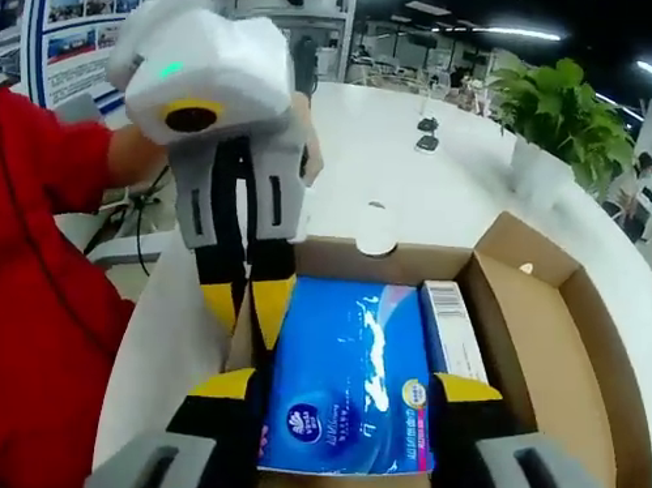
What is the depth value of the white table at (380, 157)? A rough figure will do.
54cm.
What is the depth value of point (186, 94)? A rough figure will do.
8cm.
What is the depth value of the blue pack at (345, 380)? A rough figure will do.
14cm.
